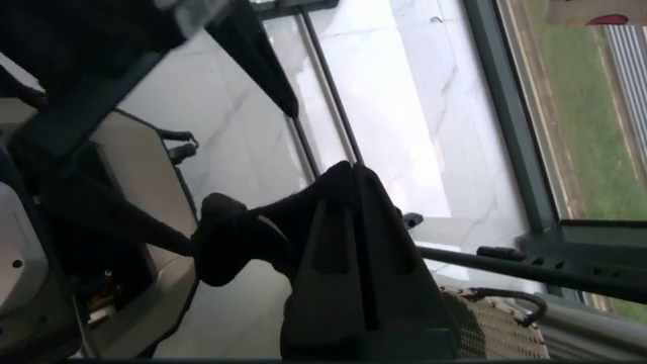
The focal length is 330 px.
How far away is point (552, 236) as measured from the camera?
115.9 centimetres

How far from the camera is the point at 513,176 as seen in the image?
1.229 metres

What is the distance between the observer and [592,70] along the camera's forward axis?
40.13 inches

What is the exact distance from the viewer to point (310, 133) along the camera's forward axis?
97.6 centimetres

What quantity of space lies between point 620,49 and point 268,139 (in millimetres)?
1071

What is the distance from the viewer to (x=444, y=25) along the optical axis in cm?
117.1

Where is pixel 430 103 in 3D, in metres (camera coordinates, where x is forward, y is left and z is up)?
(1.119, -0.379, 0.264)

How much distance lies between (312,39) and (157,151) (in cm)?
61.3

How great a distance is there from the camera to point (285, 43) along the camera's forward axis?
3.196ft

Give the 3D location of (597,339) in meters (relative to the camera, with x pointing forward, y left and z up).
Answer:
(0.934, -0.813, -0.464)

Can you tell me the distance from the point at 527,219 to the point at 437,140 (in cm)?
50.4

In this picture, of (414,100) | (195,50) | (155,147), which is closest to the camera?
(155,147)

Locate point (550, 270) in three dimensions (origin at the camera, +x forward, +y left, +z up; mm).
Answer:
(461, -331, -129)

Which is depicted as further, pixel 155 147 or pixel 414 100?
pixel 414 100

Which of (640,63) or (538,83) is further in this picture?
(538,83)

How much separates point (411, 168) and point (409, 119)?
16.2 cm

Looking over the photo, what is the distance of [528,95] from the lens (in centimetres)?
119.7

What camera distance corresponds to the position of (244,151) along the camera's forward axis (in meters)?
0.913

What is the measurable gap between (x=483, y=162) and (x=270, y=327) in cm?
91.7

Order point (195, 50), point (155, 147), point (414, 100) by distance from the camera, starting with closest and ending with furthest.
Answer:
point (155, 147), point (195, 50), point (414, 100)

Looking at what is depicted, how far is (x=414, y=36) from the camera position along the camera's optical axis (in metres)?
1.123

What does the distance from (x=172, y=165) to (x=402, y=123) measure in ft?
2.415
